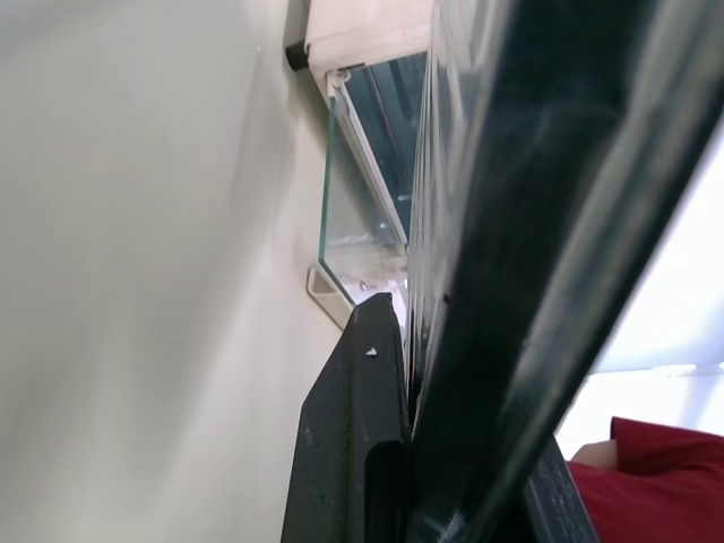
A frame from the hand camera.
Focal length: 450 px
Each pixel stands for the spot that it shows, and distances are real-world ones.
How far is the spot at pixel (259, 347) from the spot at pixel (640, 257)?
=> 206 mm
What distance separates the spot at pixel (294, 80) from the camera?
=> 316 mm
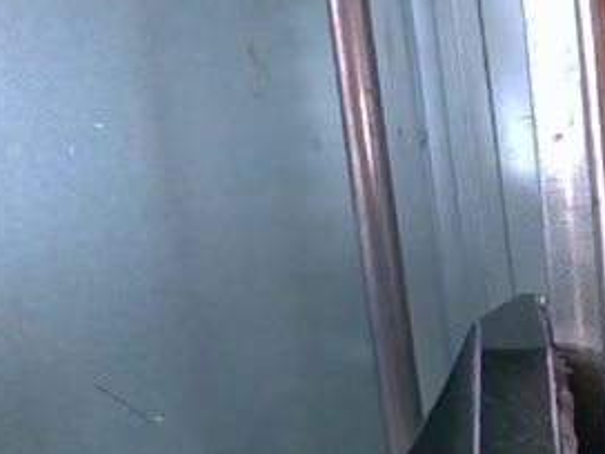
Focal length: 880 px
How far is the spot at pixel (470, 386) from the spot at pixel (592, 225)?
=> 18 mm
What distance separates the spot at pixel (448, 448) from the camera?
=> 67 mm
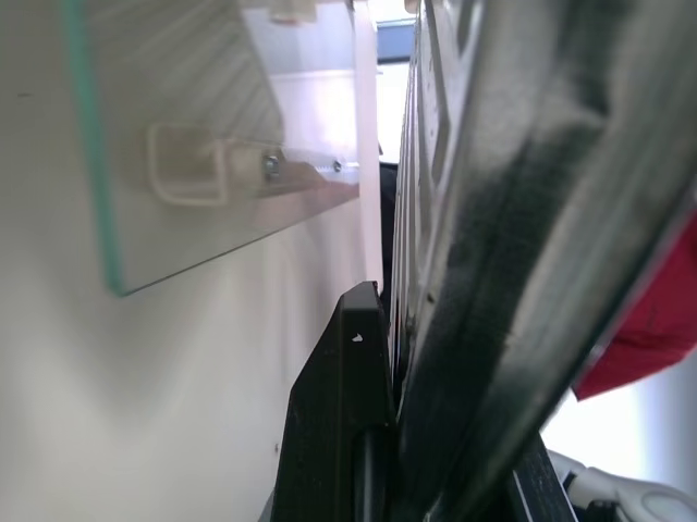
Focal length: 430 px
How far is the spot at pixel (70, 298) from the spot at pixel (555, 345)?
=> 104 mm
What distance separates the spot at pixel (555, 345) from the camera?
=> 49 mm
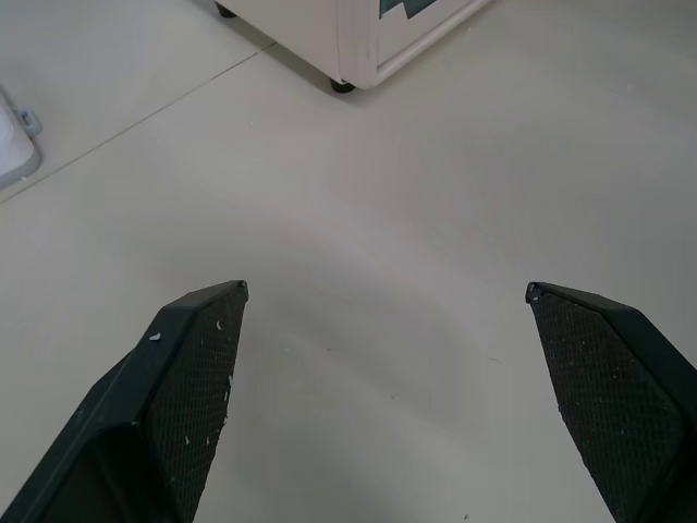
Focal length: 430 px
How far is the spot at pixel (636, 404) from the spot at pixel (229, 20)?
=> 353 mm
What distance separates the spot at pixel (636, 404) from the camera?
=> 65 mm
